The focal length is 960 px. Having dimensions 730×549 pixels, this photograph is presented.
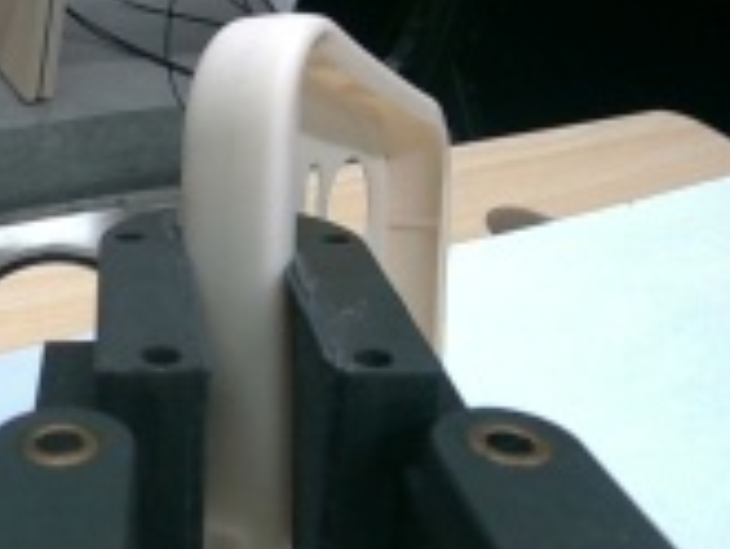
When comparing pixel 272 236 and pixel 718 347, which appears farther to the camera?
pixel 718 347

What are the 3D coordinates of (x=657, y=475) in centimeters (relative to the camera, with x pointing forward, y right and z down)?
(38.5, 10.2, 7.3)

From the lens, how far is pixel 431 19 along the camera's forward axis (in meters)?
1.51

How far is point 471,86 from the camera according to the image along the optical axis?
1573 mm

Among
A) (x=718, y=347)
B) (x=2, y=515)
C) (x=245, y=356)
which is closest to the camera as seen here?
(x=2, y=515)

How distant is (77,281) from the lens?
0.40 m

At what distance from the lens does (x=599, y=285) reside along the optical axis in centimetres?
48.1

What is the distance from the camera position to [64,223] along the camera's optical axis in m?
0.18

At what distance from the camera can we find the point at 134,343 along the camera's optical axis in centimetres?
8.1

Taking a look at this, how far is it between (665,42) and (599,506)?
4.516ft

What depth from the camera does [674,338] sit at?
0.46 meters

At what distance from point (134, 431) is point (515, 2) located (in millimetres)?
1495

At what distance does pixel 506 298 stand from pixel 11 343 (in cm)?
21.7

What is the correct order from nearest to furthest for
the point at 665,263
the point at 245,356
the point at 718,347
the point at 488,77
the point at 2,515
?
1. the point at 2,515
2. the point at 245,356
3. the point at 718,347
4. the point at 665,263
5. the point at 488,77

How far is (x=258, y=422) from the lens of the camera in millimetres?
96

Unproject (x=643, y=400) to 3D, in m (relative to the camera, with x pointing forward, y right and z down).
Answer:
(0.420, 0.107, 0.050)

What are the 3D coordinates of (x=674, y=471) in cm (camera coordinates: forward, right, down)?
(39.0, 10.9, 7.2)

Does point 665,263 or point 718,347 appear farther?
point 665,263

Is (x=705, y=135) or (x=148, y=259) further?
(x=705, y=135)

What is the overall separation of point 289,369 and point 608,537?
3.8 centimetres

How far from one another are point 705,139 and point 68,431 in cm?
69.1

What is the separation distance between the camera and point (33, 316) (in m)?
0.37
